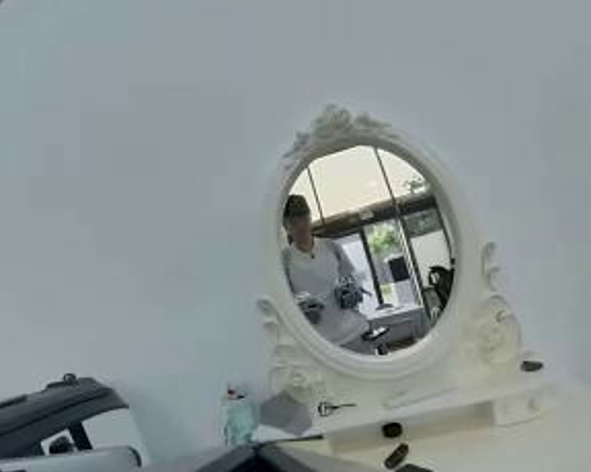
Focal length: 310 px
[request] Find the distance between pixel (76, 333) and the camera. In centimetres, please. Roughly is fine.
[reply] Around 92 cm.
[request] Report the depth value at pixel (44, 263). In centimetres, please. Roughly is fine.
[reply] Around 100 cm.
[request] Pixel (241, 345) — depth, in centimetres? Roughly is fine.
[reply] Around 81 cm.
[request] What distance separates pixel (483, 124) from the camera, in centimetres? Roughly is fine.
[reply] Around 78 cm.
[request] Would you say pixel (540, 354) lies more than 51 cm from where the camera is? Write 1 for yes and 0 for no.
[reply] 1
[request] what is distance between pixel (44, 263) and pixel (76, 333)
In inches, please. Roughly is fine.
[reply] Around 13 in.
